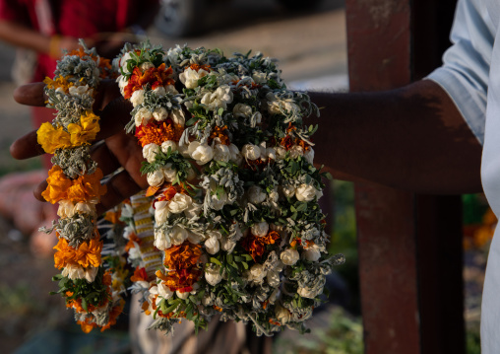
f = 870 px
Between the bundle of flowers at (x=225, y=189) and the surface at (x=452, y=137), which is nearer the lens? the bundle of flowers at (x=225, y=189)
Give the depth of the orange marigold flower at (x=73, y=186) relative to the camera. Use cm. roughly 104 centimetres
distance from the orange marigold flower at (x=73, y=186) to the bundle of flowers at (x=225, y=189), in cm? roughly 19 centimetres
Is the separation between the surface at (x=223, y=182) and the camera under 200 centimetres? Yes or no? yes
